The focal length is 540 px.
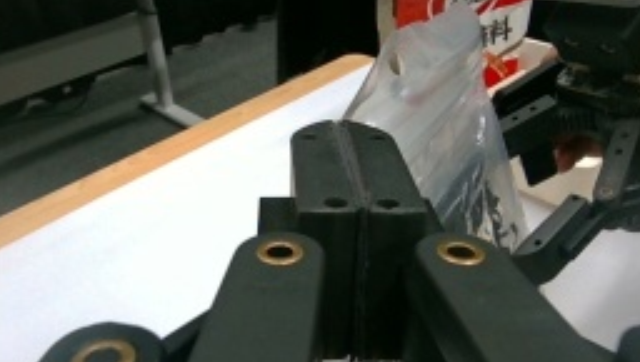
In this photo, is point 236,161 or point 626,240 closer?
point 626,240

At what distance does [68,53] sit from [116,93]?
50.8 cm

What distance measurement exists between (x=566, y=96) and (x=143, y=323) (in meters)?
0.31

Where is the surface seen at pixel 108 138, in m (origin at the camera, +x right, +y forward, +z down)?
(-0.774, 1.965, -0.155)

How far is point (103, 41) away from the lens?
6.086 feet

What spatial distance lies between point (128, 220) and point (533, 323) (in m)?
0.47

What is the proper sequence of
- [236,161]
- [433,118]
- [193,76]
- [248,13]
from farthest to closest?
[248,13]
[193,76]
[236,161]
[433,118]

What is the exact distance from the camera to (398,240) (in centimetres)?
8.8

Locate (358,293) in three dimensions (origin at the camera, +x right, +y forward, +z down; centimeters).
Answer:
(0.6, 9.1, 1.9)

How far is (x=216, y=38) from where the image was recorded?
2823 mm

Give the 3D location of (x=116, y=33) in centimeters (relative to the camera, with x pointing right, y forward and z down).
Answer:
(-71.0, 187.4, -51.2)

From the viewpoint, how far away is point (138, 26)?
192.2cm

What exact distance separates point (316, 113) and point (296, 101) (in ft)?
0.15

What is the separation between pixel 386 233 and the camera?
3.44 inches

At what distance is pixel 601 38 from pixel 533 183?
10.2 centimetres

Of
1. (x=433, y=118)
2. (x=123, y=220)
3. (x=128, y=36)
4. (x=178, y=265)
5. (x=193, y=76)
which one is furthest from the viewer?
(x=193, y=76)

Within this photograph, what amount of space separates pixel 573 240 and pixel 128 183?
17.53 inches

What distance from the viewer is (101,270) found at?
1.425ft

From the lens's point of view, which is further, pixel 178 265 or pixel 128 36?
pixel 128 36

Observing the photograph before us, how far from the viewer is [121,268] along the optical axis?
0.44 metres

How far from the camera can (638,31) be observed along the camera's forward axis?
241 mm

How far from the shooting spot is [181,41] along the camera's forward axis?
2664 mm

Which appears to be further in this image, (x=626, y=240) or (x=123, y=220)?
(x=123, y=220)
